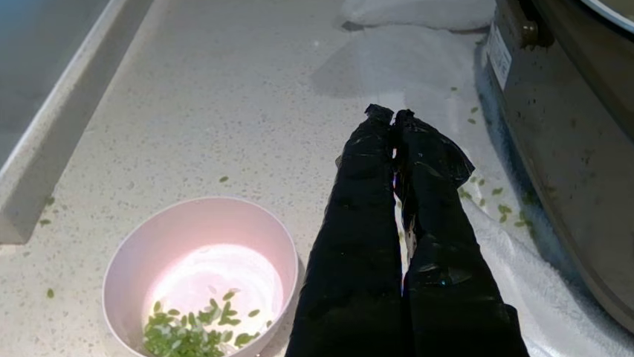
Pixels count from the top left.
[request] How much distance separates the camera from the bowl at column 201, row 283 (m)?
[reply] 0.345
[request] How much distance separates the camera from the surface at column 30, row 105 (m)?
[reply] 0.400
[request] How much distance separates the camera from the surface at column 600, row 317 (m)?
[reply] 0.312
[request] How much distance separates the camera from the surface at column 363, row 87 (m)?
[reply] 0.489
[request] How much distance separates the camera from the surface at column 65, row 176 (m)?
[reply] 0.419
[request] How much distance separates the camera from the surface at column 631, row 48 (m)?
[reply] 0.252
